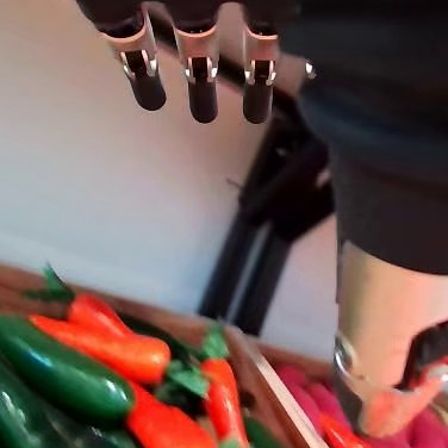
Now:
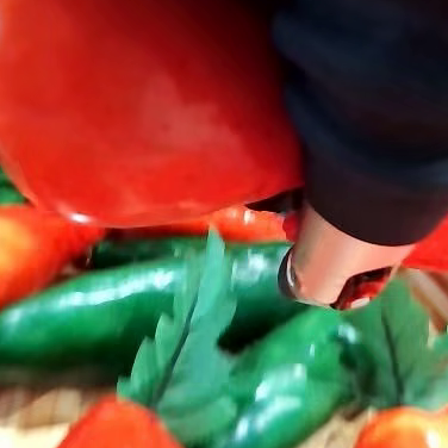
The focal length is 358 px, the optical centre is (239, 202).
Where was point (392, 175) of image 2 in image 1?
out of view
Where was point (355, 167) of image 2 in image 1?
out of view
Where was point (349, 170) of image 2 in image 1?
out of view
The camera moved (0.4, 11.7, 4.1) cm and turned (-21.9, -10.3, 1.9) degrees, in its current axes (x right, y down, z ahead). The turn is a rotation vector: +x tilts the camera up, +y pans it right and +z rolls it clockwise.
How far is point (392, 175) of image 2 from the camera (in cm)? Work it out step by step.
Match in image 1: out of view, so can't triangulate
Depth ≈ 6.6 cm
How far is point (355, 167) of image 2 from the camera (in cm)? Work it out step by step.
Match in image 1: out of view, so can't triangulate
Depth ≈ 6.7 cm
